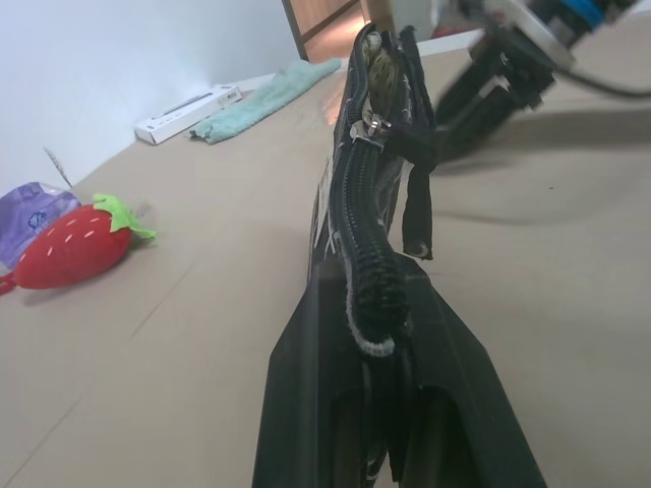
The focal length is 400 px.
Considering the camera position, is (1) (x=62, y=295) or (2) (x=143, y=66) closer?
(1) (x=62, y=295)

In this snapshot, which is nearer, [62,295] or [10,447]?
[10,447]

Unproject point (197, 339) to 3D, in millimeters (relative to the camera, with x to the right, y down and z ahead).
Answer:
(-83, 62, 259)

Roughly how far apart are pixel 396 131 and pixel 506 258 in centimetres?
15.4

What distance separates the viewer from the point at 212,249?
342 millimetres

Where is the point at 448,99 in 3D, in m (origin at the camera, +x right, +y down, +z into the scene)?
(0.088, -0.103, 0.283)

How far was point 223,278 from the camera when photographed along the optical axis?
0.303m

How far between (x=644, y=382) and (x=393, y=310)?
15.9 centimetres

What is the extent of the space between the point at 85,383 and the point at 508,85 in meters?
0.342

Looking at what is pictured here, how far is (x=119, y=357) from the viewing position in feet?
0.881

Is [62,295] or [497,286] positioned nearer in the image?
[497,286]

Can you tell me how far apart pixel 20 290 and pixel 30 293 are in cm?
2.1

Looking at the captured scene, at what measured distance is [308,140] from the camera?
0.468 meters

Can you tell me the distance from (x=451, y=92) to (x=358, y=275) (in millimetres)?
257

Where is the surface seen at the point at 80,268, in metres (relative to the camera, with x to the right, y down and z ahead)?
(-0.214, 0.022, 0.347)

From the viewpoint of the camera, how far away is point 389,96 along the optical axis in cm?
11.7

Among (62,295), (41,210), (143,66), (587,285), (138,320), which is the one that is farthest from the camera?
(143,66)

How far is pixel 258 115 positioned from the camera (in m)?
0.583

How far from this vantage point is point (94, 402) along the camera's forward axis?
24.4cm

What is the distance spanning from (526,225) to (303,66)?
21.94 inches

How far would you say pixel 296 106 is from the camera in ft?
1.928

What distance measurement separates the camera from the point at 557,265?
8.33 inches

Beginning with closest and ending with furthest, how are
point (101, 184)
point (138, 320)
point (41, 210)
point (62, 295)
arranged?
point (138, 320) < point (62, 295) < point (41, 210) < point (101, 184)
